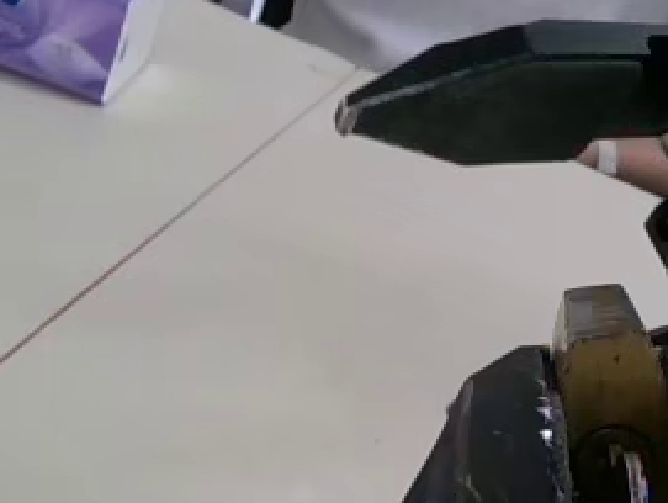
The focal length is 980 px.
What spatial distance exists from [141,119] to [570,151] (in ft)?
1.222

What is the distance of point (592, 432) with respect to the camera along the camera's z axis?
85 millimetres

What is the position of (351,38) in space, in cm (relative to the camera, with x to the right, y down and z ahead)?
(1.7, -18.6, 87.2)

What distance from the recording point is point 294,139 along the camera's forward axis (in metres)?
0.564

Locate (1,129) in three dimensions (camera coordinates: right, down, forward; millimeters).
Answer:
(-142, -52, 458)

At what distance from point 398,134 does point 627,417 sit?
7.6 centimetres

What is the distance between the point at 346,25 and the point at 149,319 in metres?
0.559

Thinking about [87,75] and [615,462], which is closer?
[615,462]

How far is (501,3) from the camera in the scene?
0.832 metres

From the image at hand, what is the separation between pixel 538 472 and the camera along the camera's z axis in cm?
6.9

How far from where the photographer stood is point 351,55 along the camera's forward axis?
87.4 centimetres

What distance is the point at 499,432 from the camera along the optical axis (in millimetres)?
76

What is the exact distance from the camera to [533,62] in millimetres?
147

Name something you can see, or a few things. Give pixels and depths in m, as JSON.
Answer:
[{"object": "brass padlock", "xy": [605, 378], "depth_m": 0.088}]

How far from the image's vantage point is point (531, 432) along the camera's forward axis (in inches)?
2.92

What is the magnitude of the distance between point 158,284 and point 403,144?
0.810 feet
